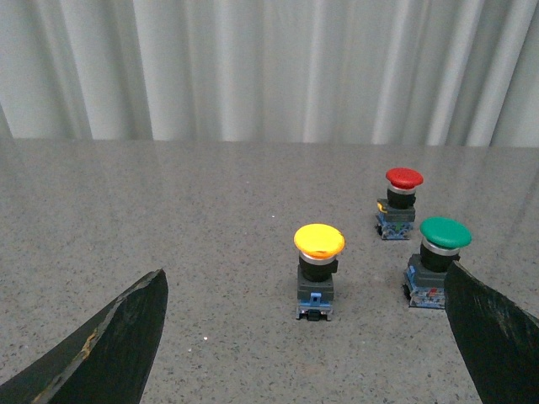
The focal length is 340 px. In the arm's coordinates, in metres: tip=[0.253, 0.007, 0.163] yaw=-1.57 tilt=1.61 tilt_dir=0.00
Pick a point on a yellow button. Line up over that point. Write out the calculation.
Yellow button: pixel (318, 240)
Going straight down, the gripper lands: below the image
Error right in the image ~ 0.031 m
Error up in the image ~ 0.137 m
Image right, in the arm's axes = (cos(yaw), sin(yaw)) = (cos(-1.57), sin(-1.57)) = (0.001, -1.000)
Image up, in the arm's axes = (-sin(yaw), cos(yaw)) = (1.000, 0.001)
Move = error right * image right + error up * image up = 0.031 * (0.001, -1.000) + 0.137 * (1.000, 0.001) = (0.137, -0.031) m
New position = tip + move = (0.253, 0.007) + (0.137, -0.031) = (0.390, -0.024) m
Length of the move = sqrt(0.137**2 + (-0.031)**2) = 0.140 m
Lined up before the move (within 0.02 m)? 0.140 >= 0.02, so no
